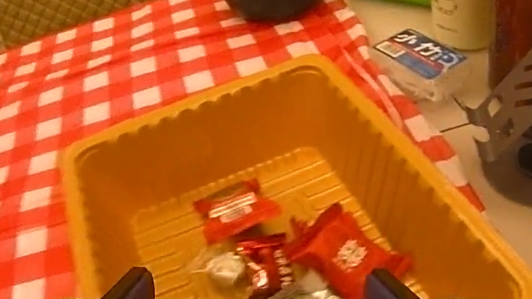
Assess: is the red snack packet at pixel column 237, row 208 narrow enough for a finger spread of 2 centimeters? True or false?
False.
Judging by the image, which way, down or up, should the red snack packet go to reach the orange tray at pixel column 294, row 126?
up
